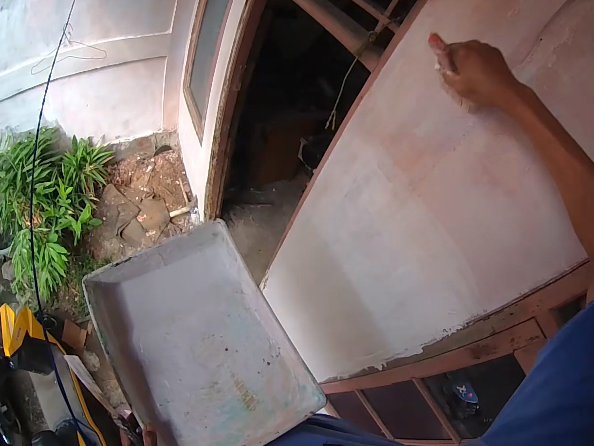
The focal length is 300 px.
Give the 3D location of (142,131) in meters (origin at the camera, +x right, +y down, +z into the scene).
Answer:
(-1.314, -0.741, 2.178)

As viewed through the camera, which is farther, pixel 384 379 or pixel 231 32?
pixel 231 32

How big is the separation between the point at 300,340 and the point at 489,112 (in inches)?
44.38

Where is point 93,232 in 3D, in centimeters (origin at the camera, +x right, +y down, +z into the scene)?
(-157.3, 6.2, 189.4)

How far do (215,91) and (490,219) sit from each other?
1.35 meters

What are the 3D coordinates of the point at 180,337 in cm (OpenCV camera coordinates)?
(-19.6, 18.0, 43.7)

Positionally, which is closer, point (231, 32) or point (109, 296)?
point (109, 296)

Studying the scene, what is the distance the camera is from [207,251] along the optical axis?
53.5cm

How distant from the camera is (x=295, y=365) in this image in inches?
17.50

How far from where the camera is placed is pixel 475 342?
491 mm

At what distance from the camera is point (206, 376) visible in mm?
412

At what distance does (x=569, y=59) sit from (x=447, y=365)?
2.173 ft

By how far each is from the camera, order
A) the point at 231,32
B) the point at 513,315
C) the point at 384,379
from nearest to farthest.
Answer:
the point at 513,315
the point at 384,379
the point at 231,32

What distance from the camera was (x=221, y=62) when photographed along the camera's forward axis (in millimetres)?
1228

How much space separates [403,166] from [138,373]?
0.61 meters

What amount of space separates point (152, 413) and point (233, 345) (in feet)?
0.60

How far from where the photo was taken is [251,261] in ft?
7.98

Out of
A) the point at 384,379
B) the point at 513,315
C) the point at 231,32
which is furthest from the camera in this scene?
the point at 231,32

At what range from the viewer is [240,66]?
3.853 feet

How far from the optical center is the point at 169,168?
240.3 cm

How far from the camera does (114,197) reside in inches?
81.65

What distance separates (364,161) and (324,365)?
85.3 cm
